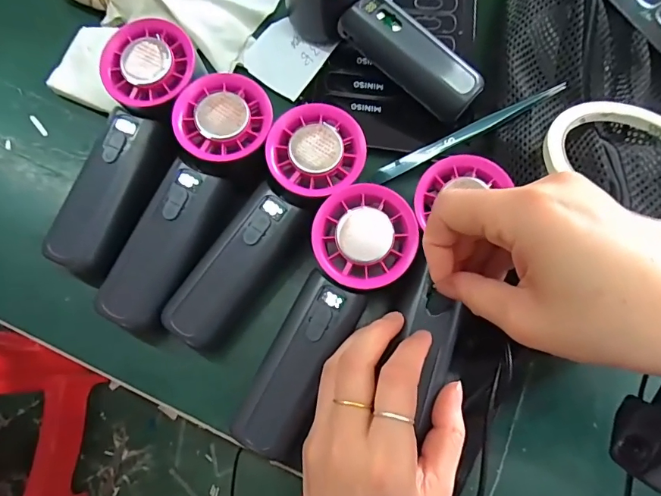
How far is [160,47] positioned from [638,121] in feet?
0.952

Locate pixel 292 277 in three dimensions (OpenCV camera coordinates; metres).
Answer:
(-0.025, 0.019, 0.287)

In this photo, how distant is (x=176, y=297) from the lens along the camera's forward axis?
248 mm

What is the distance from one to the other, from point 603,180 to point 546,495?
18.4 centimetres

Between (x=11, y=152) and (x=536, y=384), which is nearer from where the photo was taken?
(x=536, y=384)

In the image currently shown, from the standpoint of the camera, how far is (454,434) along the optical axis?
21.9cm

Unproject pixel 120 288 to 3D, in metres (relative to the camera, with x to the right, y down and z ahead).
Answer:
(-0.119, 0.023, 0.245)

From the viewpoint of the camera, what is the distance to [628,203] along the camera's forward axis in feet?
0.757

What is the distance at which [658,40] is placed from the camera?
29.0 centimetres

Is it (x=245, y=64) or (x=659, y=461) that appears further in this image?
(x=245, y=64)

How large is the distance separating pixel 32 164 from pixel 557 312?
33.6 centimetres

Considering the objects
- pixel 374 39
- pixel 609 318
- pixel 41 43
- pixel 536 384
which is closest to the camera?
pixel 609 318

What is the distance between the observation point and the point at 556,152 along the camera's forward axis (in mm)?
238

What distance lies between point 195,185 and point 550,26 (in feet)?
0.850

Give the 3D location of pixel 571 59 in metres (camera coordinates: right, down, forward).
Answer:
(0.161, -0.126, 0.289)

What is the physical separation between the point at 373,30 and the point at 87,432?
0.939 m

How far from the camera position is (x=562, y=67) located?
0.291 m

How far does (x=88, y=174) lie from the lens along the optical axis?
10.09 inches

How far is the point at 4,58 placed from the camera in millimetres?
322

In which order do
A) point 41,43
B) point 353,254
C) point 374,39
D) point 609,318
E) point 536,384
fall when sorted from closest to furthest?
point 609,318, point 353,254, point 536,384, point 374,39, point 41,43

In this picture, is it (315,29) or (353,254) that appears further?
(315,29)

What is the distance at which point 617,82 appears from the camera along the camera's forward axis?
0.967ft

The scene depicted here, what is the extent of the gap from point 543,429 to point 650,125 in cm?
19.3
